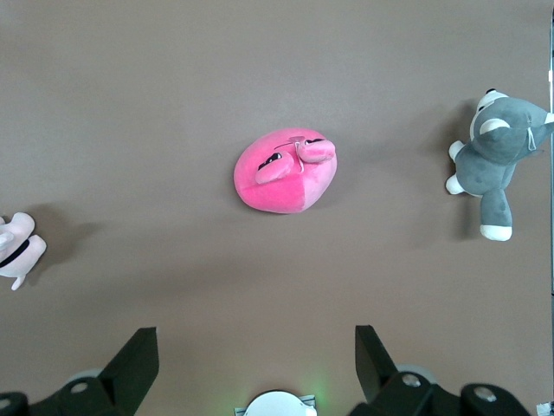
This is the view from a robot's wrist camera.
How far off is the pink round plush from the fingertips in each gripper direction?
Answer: About 2.1 centimeters right, 7.4 centimeters up and 35.5 centimeters forward.
